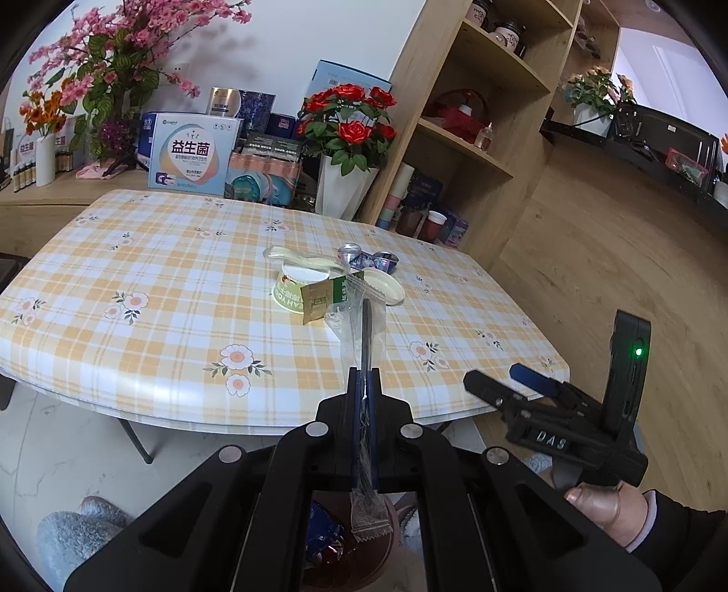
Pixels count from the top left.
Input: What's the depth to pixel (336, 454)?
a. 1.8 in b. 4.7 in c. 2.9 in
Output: c
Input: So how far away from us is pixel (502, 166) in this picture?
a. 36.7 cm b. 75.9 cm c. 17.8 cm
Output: b
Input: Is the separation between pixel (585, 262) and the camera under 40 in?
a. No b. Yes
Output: b
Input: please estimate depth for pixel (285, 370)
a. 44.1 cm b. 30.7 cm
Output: b
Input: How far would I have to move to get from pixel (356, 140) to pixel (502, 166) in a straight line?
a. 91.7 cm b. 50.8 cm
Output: b
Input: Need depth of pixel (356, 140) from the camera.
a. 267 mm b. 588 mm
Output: b
